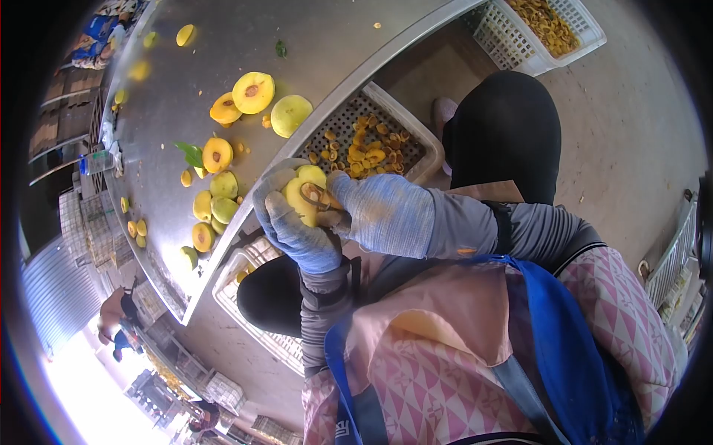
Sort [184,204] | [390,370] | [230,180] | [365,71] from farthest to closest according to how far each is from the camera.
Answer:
[184,204] → [230,180] → [365,71] → [390,370]

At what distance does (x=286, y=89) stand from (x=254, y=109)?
2.43 inches

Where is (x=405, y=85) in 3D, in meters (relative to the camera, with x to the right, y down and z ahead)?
(0.121, -0.452, 0.608)

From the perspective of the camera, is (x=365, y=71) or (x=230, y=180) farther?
(x=230, y=180)

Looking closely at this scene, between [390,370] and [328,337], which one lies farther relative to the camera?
[328,337]

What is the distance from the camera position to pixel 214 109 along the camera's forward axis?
0.289m

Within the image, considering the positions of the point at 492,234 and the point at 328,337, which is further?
the point at 328,337

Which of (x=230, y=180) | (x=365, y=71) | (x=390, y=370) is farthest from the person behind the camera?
(x=230, y=180)

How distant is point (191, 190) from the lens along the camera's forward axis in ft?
1.370

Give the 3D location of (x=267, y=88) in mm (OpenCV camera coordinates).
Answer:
(-152, -216, 277)

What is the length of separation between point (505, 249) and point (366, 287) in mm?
261

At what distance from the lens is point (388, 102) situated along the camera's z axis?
1.282 feet

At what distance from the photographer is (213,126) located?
35.1cm

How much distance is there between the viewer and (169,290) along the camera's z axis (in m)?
0.604

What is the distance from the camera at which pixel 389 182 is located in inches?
8.90

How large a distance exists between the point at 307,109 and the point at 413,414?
0.383 m

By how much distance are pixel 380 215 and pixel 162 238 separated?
0.742 meters

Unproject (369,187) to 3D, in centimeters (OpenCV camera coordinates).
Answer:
(0.2, -3.8, 21.0)

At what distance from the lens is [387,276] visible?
1.226ft

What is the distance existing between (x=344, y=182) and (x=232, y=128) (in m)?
0.304

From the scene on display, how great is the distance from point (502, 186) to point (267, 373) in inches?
74.70

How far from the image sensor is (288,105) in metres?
0.279

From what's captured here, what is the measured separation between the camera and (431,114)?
24.07 inches
